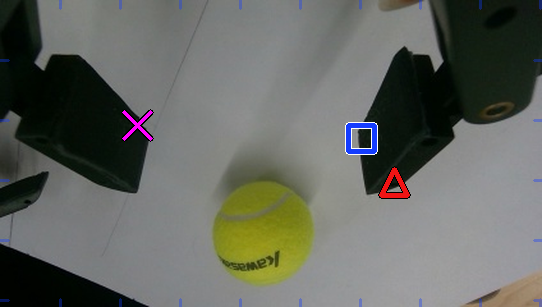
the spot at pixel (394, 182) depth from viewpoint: 9.1 cm.
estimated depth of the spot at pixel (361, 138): 10.3 cm.
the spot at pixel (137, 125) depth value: 9.7 cm.
